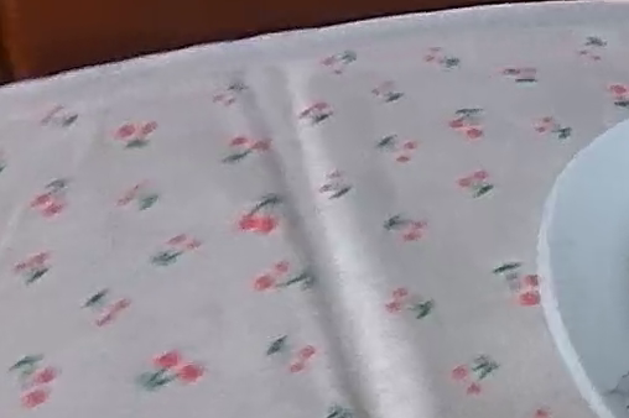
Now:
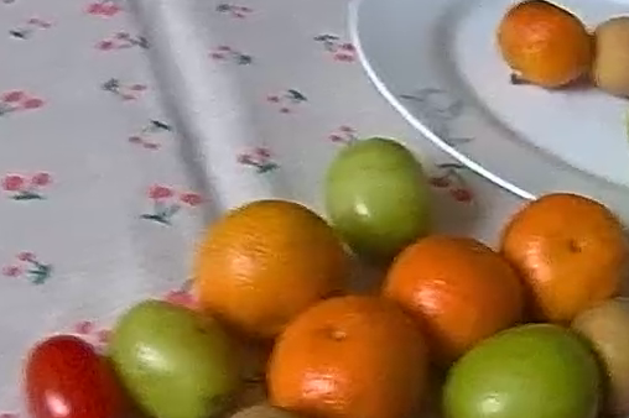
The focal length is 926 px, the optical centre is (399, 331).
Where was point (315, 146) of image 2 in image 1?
out of view
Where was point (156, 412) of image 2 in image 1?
out of view
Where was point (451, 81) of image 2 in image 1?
out of view
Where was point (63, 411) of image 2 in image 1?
out of view
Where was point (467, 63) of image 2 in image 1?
out of view
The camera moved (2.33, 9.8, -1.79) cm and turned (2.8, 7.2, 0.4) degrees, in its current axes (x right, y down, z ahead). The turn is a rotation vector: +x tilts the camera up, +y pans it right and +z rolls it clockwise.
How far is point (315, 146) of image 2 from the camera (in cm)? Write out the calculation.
In image 1: out of view, so can't triangulate
Estimated depth: about 27.1 cm
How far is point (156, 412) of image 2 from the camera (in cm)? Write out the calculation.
In image 1: out of view, so can't triangulate
Estimated depth: about 19.1 cm
